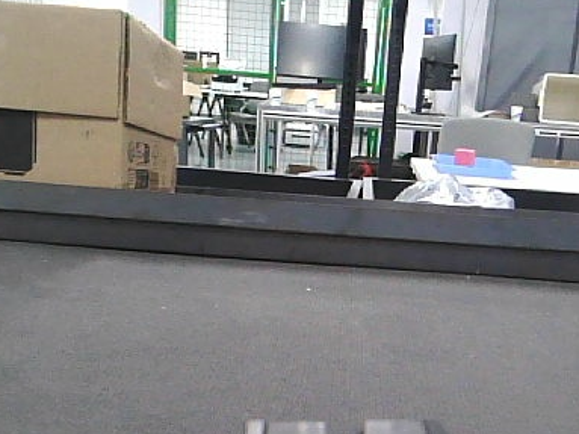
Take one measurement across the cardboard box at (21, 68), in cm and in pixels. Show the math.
True size ≈ 21.5 cm
Opposite edges: (13, 179), (27, 4)
Size in the image = sqrt((27 - 13)^2 + (179 - 4)^2) = 176 px
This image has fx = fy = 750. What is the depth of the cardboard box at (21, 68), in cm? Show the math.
Distance = focal length * true size / size in the image = 750 * 21.5 / 176 = 91.6 cm
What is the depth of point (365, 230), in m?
0.931
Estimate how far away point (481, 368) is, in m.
0.646
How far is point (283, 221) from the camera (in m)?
0.932
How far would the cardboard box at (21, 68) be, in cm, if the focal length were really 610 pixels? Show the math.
Distance = focal length * true size / size in the image = 610 * 21.5 / 176 = 74.5 cm
